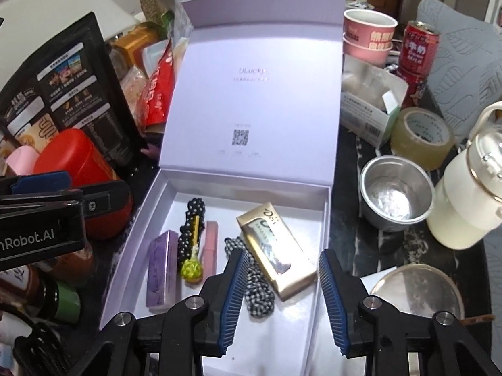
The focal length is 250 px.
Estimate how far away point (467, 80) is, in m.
0.38
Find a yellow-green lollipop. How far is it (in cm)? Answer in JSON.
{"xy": [191, 269], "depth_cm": 25.3}
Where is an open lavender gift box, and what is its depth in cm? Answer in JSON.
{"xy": [135, 228], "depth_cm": 25.6}
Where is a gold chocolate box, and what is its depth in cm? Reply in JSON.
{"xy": [276, 252], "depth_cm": 24.7}
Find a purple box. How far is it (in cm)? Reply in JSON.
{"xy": [163, 271], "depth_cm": 23.8}
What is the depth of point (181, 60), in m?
0.30
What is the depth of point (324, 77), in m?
0.27
